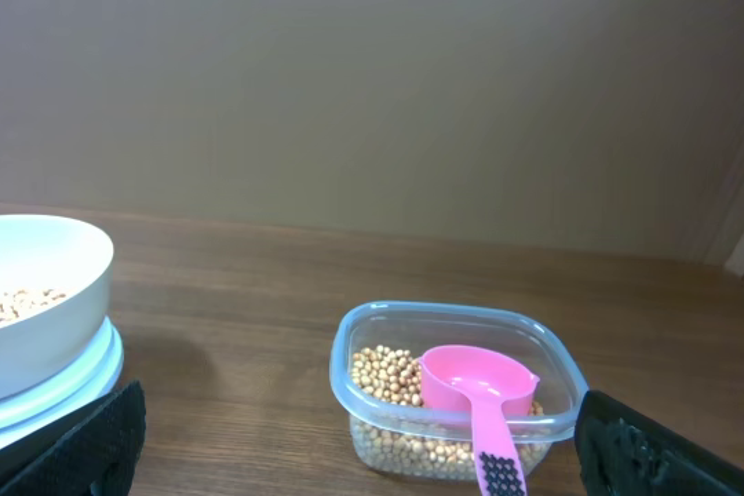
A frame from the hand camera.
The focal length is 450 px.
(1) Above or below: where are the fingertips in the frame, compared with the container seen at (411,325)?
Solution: Below
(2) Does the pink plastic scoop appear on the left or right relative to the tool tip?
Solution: Right
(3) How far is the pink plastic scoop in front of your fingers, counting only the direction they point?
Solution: 17.6 centimetres
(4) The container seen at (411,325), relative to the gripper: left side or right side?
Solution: Right
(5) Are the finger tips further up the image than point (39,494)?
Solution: Yes
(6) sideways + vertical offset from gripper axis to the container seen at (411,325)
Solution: 3.7 centimetres to the right, 12.7 centimetres down
